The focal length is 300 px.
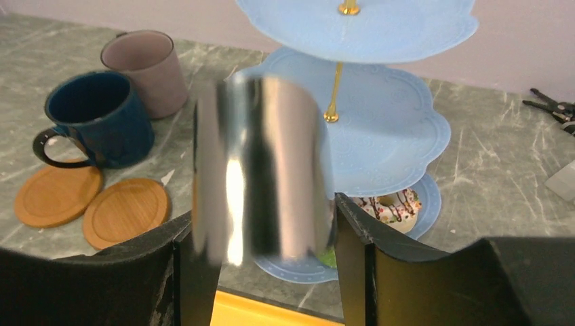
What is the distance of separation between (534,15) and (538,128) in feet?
0.501

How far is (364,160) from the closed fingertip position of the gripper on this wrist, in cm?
11.9

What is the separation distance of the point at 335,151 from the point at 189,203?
0.186m

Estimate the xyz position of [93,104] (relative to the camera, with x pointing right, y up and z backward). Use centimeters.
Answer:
(-24.7, 7.1, -36.2)

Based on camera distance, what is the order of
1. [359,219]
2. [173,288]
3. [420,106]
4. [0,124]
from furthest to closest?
[0,124], [420,106], [359,219], [173,288]

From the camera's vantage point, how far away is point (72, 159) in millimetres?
371

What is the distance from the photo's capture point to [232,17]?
0.492 m

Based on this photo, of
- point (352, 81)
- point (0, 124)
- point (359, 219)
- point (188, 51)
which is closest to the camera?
point (359, 219)

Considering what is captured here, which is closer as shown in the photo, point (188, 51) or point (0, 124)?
point (0, 124)

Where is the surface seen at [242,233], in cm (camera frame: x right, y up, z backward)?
(-1.5, -2.1, -8.6)

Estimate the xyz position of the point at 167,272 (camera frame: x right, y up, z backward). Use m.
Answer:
(-0.033, -0.029, -0.077)

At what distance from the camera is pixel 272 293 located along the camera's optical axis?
280 mm

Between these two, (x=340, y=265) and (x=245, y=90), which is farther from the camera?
(x=340, y=265)

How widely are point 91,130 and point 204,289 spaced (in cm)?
27.3

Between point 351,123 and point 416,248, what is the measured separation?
20.6 centimetres

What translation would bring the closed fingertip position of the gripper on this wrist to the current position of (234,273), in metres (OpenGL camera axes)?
(-0.052, -0.092, -0.142)

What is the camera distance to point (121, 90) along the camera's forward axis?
0.355 m

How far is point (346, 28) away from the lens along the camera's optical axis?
0.607 feet

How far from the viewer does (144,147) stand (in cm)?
36.8

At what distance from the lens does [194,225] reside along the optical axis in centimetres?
9.5

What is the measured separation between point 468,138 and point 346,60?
0.323 meters

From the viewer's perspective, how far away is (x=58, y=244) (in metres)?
0.306

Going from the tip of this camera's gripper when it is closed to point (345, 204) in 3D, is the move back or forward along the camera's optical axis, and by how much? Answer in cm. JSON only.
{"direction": "back", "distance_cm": 2.7}

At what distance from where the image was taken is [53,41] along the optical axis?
0.532 metres

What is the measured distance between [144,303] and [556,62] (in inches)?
22.66

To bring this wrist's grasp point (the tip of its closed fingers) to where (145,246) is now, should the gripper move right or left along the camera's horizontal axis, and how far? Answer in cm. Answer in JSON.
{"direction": "left", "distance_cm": 3.5}

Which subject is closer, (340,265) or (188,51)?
(340,265)
